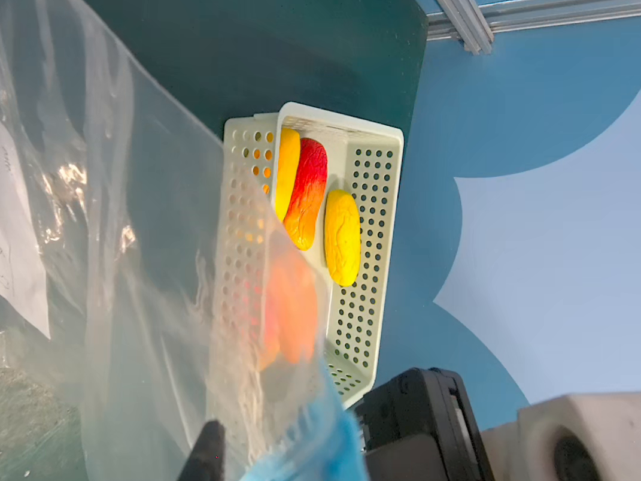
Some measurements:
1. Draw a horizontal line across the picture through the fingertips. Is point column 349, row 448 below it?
yes
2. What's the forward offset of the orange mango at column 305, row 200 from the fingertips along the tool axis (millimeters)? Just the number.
323
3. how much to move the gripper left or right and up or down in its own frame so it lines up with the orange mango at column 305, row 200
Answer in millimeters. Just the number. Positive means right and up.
+40, -112
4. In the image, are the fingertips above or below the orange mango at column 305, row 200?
below
